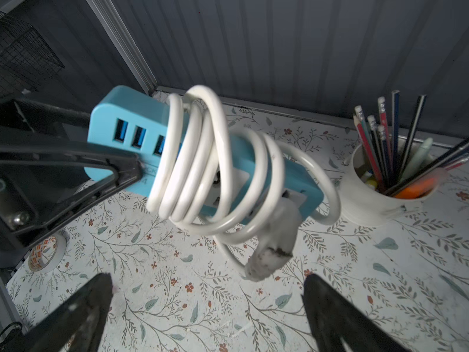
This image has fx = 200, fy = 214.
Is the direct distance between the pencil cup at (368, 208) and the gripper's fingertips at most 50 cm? Yes.
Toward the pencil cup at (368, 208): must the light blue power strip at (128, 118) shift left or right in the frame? Right.
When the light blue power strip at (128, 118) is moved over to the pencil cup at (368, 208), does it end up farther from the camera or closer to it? Farther.
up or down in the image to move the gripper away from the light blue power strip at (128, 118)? Down.
